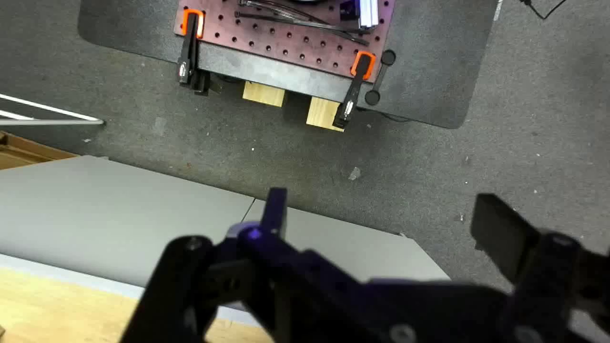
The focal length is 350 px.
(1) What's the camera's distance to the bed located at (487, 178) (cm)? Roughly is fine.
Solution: I don't see the bed anywhere in the frame.
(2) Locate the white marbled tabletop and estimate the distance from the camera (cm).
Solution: I can't spot any white marbled tabletop.
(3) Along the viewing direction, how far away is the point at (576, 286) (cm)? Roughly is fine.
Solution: around 9 cm
